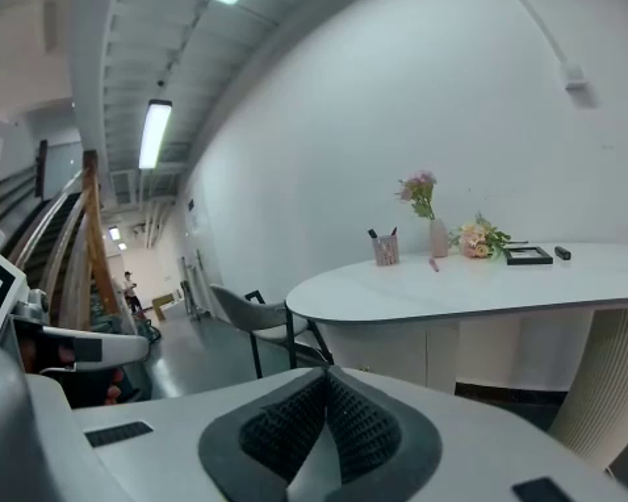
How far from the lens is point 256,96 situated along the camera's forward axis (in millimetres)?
1372

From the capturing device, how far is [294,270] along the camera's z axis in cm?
139.5

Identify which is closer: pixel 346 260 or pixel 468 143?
pixel 468 143

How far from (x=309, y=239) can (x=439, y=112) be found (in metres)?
0.953

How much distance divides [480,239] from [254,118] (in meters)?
1.705

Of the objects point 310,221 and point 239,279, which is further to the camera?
point 239,279

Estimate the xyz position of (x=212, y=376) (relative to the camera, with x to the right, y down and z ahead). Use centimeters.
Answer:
(-92.4, 109.5, 146.4)

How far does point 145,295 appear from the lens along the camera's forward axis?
3989mm

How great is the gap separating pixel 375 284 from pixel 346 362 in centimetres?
21.5

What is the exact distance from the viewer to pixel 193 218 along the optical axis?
284.0 cm

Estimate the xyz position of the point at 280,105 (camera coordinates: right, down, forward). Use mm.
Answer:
(-239, -1004, 1214)

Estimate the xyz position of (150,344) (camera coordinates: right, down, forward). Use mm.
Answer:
(-2639, 1434, 2466)

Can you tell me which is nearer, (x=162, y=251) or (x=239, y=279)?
(x=239, y=279)

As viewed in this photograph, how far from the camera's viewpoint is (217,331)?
8.419 feet

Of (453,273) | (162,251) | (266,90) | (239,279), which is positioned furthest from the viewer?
(162,251)

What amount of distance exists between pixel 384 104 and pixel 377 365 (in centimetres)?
103.7

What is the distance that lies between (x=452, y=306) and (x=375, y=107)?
0.946 meters

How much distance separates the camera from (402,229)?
84.3 cm

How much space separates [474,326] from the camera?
0.657 meters

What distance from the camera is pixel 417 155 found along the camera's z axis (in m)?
0.741

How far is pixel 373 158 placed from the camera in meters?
0.874

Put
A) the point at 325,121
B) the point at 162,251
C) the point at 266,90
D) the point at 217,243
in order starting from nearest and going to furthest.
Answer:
1. the point at 325,121
2. the point at 266,90
3. the point at 217,243
4. the point at 162,251

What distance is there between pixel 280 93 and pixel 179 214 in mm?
3340
